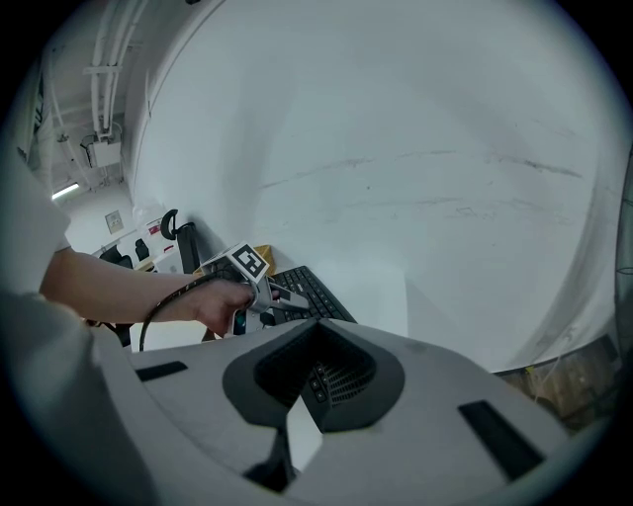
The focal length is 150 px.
[request] What's the camera depth reading for pixel (362, 275)?
[reply] About 44.6 cm.
[request] What's the camera depth reading for pixel (218, 226)?
[reply] About 63.6 cm.
[request] What's the camera depth reading for pixel (353, 207)?
[reply] About 36.8 cm.
[request] What's the camera depth reading for pixel (214, 171)?
[reply] About 49.3 cm.
[request] What's the camera depth reading for pixel (217, 324)?
[reply] About 18.6 cm.
[request] What's the camera depth reading for pixel (286, 173)?
[reply] About 39.4 cm.
